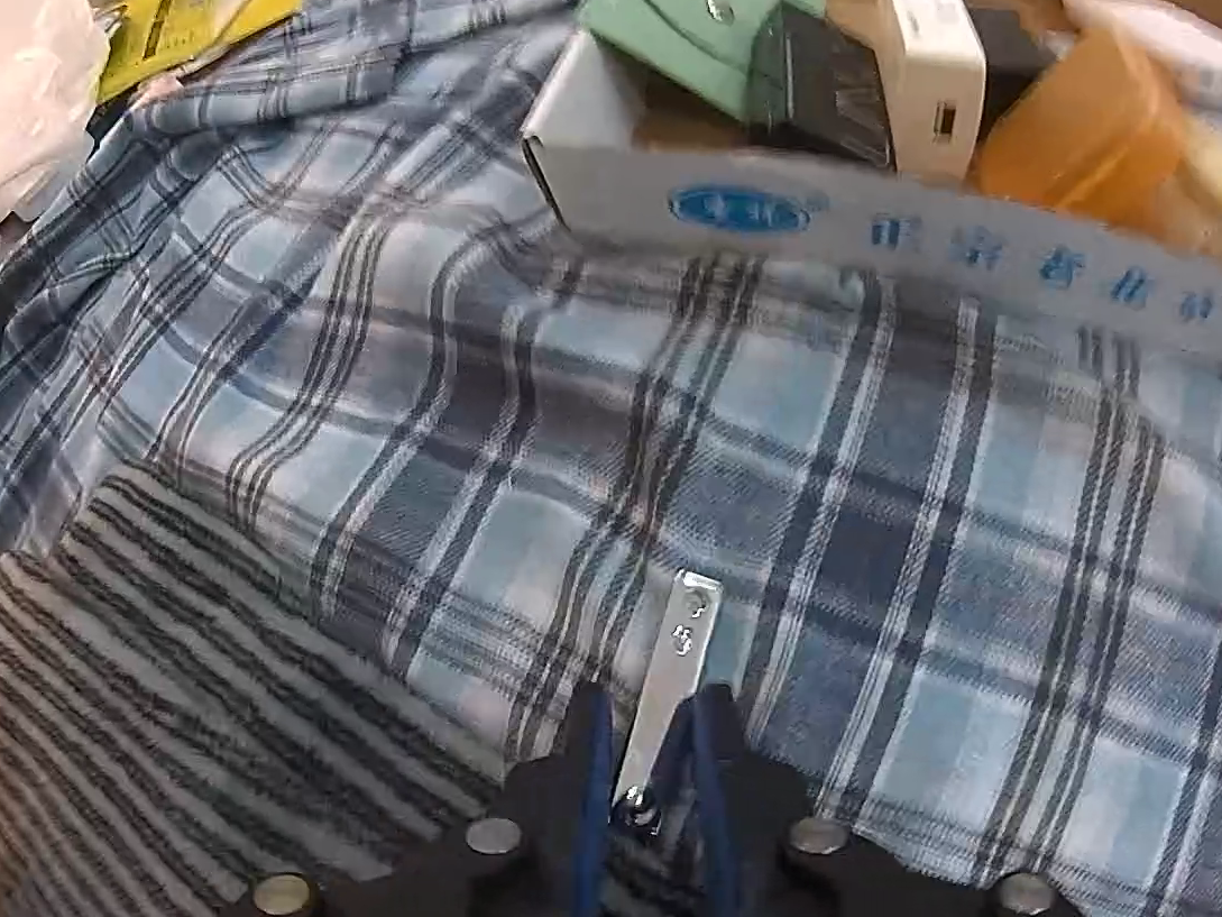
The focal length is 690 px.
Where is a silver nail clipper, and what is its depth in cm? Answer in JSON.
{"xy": [672, 676], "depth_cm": 12.7}
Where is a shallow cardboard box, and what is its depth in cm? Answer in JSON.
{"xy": [981, 249], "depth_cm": 12.6}
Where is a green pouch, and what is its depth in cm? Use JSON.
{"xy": [689, 25], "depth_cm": 15.9}
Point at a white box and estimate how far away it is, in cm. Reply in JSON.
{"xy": [936, 58], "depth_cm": 12.2}
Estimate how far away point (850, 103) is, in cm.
14.6
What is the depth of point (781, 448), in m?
0.14
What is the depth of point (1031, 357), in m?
0.13
